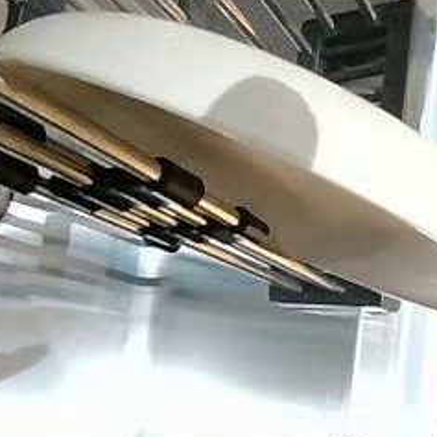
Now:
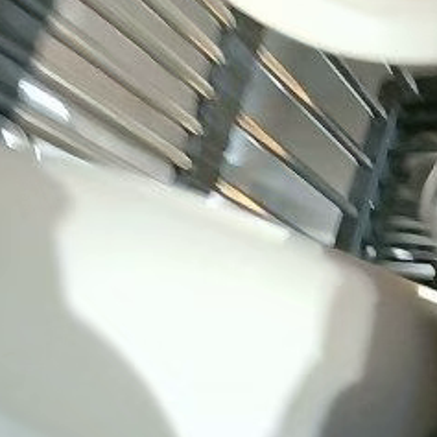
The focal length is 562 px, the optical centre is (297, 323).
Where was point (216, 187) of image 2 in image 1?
hidden
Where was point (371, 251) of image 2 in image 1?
hidden
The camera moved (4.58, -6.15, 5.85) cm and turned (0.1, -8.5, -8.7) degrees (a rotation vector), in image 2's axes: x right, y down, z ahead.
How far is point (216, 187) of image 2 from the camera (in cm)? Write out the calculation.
Same point in image 1: hidden, so can't triangulate
Depth ≈ 25.1 cm
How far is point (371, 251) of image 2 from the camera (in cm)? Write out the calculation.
Same point in image 1: hidden, so can't triangulate
Depth ≈ 34.0 cm
